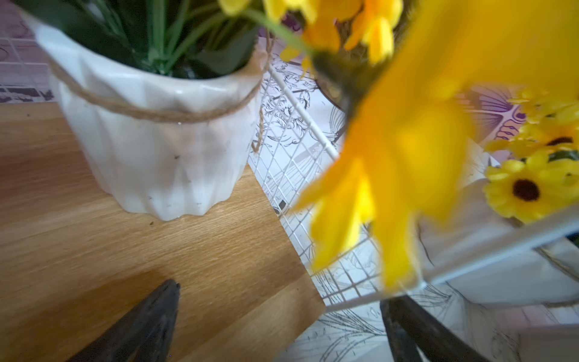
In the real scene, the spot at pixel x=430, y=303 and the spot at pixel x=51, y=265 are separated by 9.4in, point to point.
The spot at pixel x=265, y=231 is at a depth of 5.3in.
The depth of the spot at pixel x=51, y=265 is 3.4in.
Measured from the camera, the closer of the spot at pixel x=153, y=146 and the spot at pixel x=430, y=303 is the spot at pixel x=153, y=146.
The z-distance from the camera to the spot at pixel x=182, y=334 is 3.6in.
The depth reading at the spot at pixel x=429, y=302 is 6.4in.
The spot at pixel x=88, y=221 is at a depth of 4.0in.
